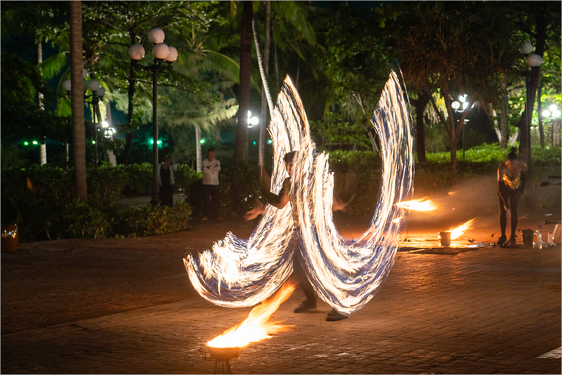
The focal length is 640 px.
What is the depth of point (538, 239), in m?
12.141
